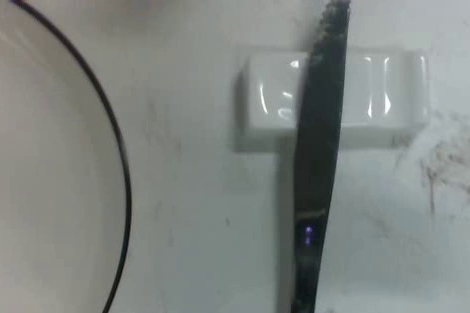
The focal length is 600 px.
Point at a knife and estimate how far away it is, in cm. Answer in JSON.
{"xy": [321, 105], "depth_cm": 23.7}
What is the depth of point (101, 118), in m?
0.244
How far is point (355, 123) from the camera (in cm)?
23.9
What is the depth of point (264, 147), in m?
0.253
